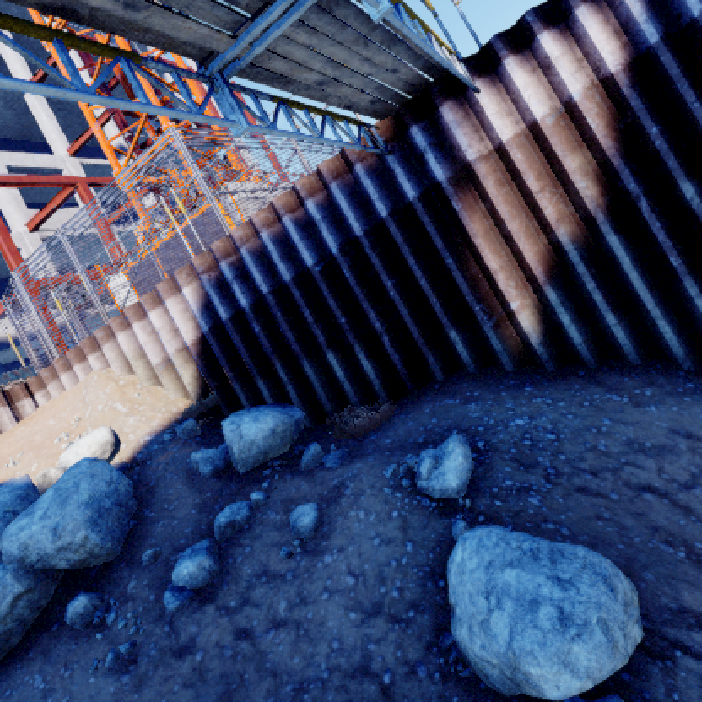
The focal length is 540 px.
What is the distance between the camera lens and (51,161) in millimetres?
25287

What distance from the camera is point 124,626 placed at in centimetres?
623

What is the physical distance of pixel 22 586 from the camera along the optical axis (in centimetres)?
673

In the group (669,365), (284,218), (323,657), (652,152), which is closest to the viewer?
(323,657)

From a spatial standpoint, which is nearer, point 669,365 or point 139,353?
point 669,365

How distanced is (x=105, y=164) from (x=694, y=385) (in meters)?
29.7

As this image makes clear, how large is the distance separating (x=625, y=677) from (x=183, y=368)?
27.0 ft

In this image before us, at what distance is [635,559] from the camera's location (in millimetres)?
4856

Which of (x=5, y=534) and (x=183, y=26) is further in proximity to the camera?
(x=5, y=534)

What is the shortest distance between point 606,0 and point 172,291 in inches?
321

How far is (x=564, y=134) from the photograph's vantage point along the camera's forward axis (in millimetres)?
6604

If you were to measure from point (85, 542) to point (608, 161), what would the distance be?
26.0 feet

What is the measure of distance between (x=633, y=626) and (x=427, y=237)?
5274 mm

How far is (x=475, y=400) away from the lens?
7.30 metres

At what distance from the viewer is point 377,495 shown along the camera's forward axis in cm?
619

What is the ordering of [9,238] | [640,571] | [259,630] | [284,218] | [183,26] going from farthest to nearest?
[9,238]
[284,218]
[259,630]
[640,571]
[183,26]

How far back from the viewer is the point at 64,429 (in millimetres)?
10725

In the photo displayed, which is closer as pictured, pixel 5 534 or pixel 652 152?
pixel 652 152

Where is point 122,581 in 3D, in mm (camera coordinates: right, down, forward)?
(-2652, 2623, 6804)

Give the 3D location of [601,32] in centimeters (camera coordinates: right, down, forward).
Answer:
(307, -389, 605)

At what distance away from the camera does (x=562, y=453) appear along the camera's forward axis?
6.09 metres

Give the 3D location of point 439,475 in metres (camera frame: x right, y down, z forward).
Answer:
(0.94, 1.25, 5.81)

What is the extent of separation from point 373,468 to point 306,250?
146 inches
